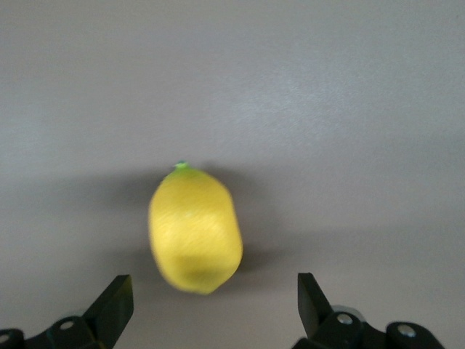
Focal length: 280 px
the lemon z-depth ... 17.9 centimeters
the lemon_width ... 6.0 centimeters
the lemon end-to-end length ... 9.5 centimeters
